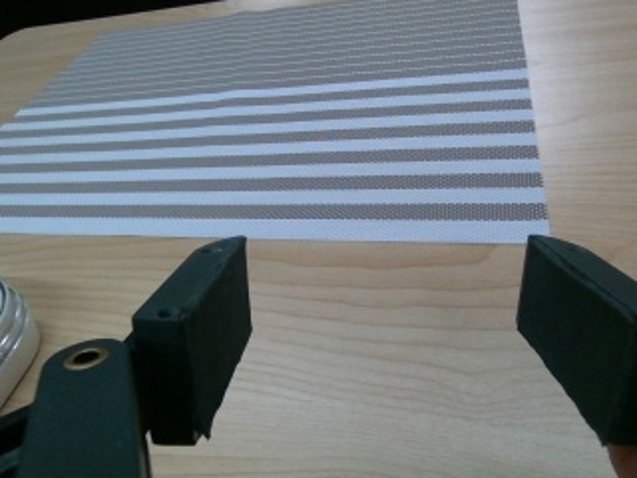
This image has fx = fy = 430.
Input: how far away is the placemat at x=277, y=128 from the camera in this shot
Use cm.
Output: 30.4 centimeters
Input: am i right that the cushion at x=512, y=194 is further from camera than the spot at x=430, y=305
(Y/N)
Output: I don't see a cushion.
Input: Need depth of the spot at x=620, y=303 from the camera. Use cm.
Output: 6.6 centimeters
